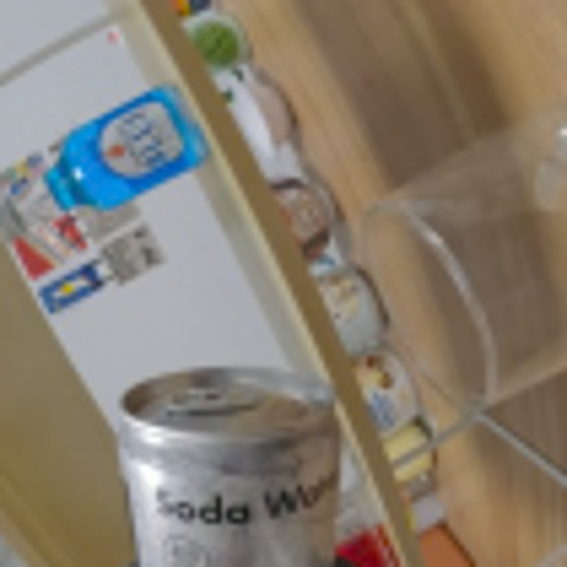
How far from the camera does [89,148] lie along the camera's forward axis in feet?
0.562

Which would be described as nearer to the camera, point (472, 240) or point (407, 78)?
point (472, 240)

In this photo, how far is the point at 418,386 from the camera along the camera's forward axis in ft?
2.039

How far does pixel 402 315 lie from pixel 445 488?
2.166 feet

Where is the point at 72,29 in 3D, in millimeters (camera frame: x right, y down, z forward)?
(-883, -1168, 1730)

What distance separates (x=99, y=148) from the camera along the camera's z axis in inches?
6.74

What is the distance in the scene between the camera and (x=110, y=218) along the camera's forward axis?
188.8cm

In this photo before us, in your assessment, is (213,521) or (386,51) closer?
(213,521)

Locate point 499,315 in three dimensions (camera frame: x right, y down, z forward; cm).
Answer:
(4.7, 0.6, 9.6)

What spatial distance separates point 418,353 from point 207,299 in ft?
6.297

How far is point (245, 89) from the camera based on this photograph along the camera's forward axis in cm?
58.1

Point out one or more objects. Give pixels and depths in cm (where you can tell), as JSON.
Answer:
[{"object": "clear glass", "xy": [548, 251]}, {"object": "wooden shelf", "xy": [224, 148], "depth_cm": 16.7}, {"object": "silver soda water can", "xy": [234, 537]}]

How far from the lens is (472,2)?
0.198m

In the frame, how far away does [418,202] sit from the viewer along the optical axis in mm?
106

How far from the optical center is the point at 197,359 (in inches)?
80.89

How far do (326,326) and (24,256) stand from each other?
1.999 metres

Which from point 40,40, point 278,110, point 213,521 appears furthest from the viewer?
point 40,40

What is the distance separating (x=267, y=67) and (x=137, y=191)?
45.3 centimetres
